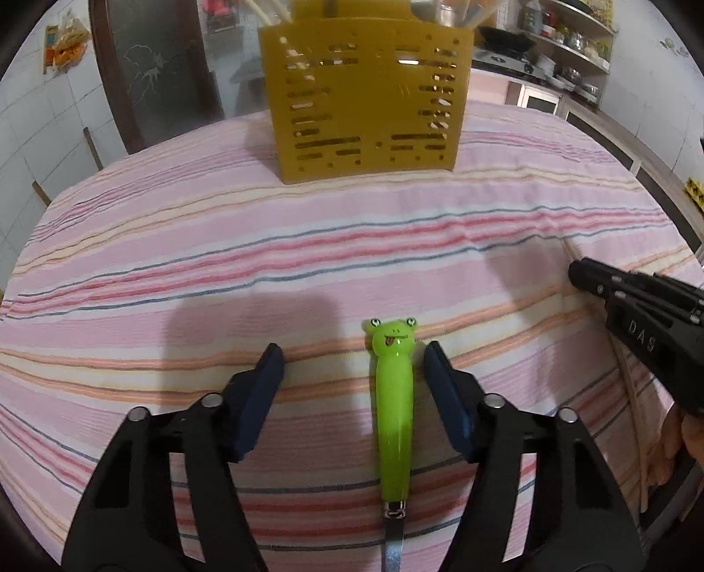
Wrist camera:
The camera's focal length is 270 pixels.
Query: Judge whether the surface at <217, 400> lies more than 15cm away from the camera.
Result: no
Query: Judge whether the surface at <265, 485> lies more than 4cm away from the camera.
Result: yes
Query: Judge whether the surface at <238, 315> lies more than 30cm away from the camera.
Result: no
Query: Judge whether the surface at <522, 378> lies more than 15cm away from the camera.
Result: no
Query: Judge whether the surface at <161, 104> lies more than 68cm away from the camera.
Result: yes
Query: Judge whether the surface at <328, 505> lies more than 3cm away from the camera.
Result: yes
